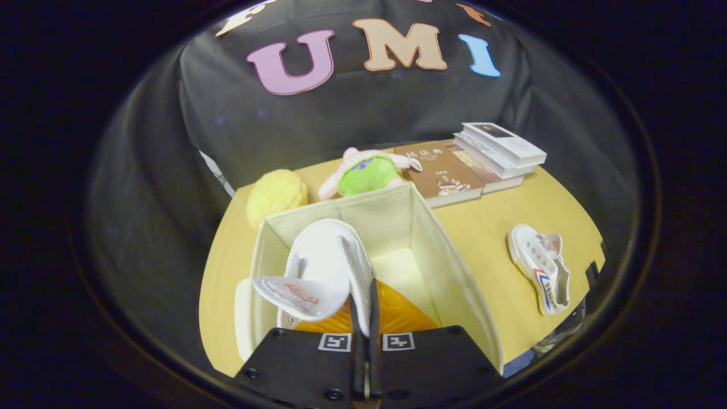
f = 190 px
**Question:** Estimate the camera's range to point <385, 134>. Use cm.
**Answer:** 65.8 centimeters

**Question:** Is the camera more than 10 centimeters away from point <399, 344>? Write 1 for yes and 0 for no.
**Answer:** 0

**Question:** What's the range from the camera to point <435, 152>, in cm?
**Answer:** 52.2 centimeters

